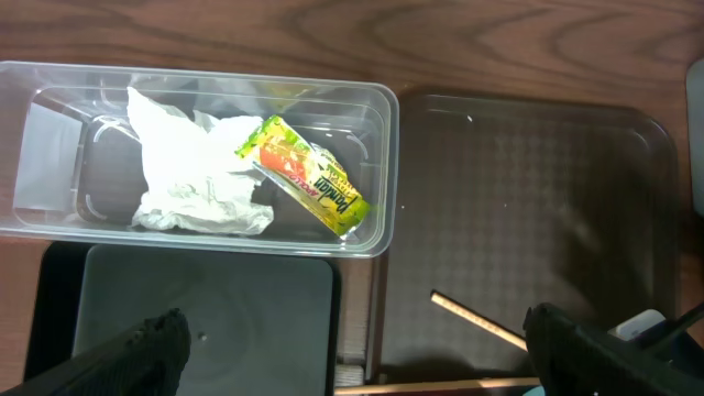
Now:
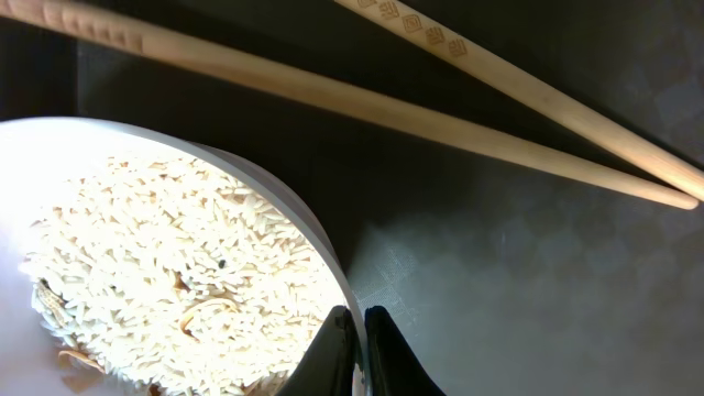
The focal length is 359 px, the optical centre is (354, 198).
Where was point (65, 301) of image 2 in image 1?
out of view
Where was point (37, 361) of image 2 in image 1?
out of view
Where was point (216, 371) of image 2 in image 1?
out of view
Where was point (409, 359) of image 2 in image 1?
on the gripper
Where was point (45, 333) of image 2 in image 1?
out of view
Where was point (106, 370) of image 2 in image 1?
out of view
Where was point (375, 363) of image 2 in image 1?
on the gripper
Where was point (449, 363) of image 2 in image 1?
out of view
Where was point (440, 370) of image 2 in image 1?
out of view
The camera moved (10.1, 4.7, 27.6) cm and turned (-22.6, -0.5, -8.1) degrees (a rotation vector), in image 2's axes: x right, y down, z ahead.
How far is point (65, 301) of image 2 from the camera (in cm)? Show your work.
In image 1: out of view, so can't triangulate
Estimated depth ~ 12.3 cm
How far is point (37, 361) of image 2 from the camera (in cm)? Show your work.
In image 1: out of view, so can't triangulate
Estimated depth ~ 11.9 cm
